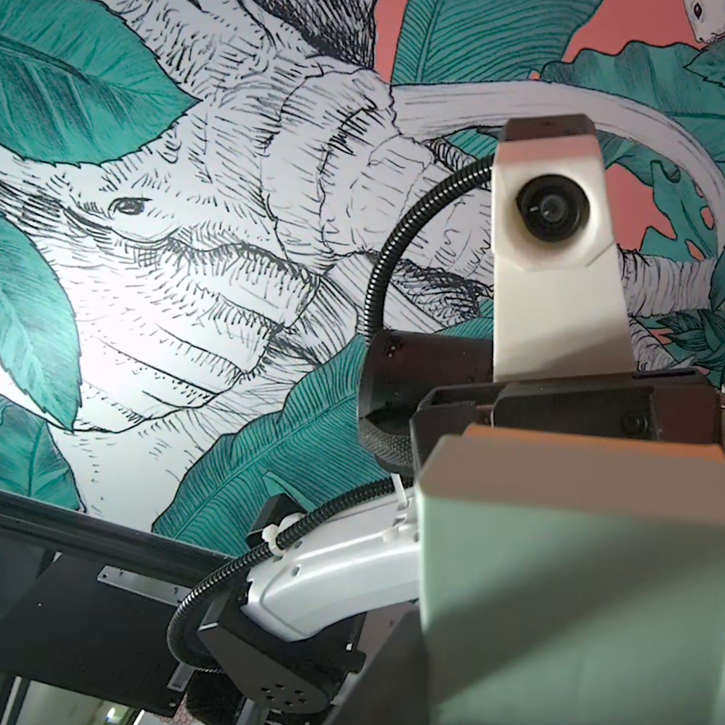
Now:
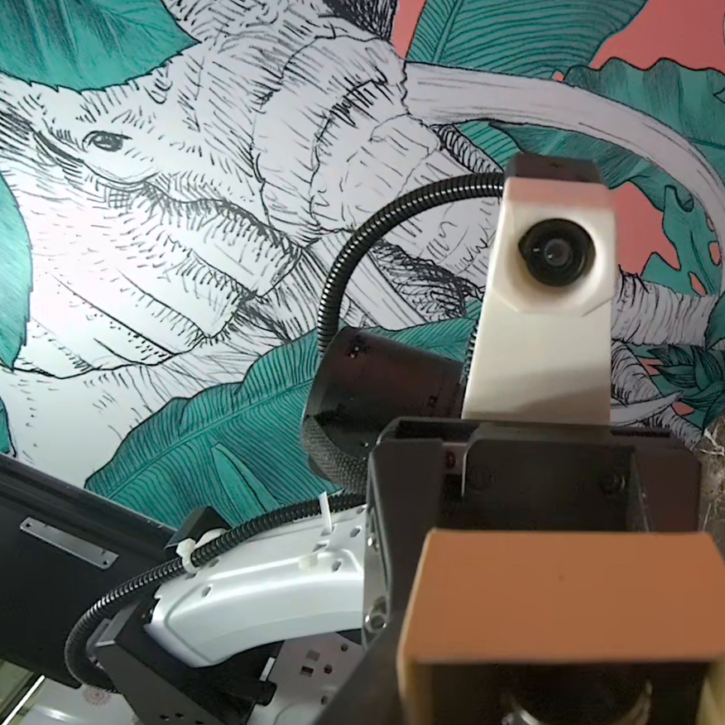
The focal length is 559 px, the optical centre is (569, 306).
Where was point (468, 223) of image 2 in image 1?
[469, 228]
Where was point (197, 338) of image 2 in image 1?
[235, 375]
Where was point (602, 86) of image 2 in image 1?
[577, 77]
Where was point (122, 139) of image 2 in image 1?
[143, 201]
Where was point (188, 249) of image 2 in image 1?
[216, 294]
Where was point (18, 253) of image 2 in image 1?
[64, 322]
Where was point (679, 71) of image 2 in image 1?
[648, 51]
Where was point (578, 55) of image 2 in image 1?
[550, 52]
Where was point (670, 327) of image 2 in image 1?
[675, 295]
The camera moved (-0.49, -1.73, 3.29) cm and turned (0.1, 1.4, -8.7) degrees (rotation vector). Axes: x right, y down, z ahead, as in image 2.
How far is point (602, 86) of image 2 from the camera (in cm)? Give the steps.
In image 1: (577, 77)
Lens distortion: small, but non-square pixels can throw off triangulation
Depth ≈ 59.2 cm
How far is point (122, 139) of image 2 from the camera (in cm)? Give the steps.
In image 1: (143, 201)
Lens distortion: small, but non-square pixels can throw off triangulation
Depth ≈ 56.5 cm
